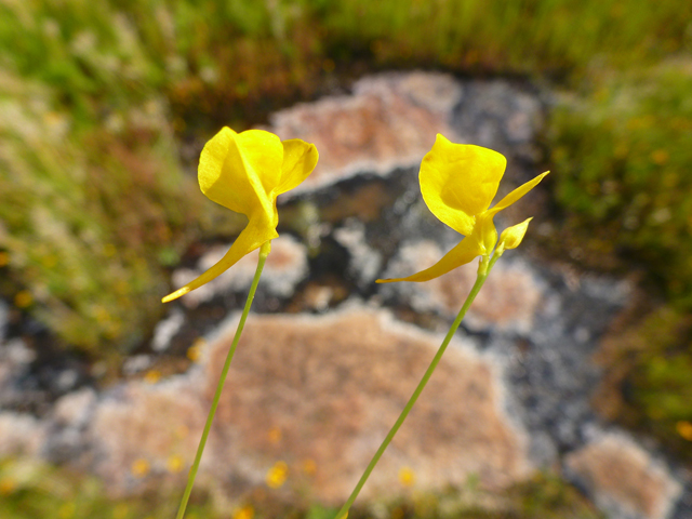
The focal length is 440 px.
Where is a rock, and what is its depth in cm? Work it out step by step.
Pixel: (313, 413)
Opposite edges: (60, 420), (504, 403)
Apparent size = sqrt((504 - 60)^2 + (420 - 403)^2) = 444 px
True size ≈ 52.0 cm
Depth = focal length * true size / apparent size = 440 * 52.0 / 444 = 51.5 cm
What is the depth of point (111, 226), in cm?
56.8
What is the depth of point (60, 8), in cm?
63.6
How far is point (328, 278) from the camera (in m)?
0.607
